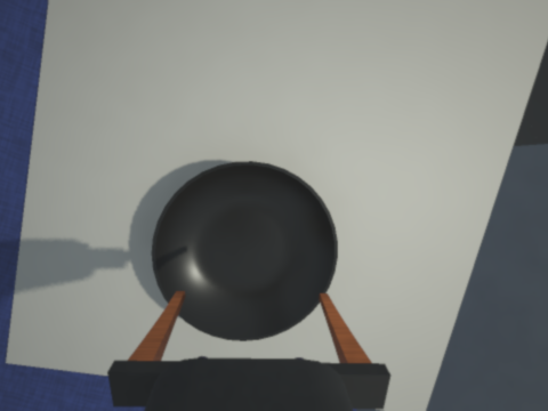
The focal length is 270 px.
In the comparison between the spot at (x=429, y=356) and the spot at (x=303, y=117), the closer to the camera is the spot at (x=303, y=117).
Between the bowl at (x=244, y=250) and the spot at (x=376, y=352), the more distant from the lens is the spot at (x=376, y=352).
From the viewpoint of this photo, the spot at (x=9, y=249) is 23.4 centimetres away.
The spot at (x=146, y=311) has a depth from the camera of 25.7 centimetres.
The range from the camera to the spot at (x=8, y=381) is 25.1 centimetres.
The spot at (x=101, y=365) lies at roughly 25.8 centimetres from the camera.
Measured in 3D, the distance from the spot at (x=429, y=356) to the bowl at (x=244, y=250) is 24.0 centimetres.
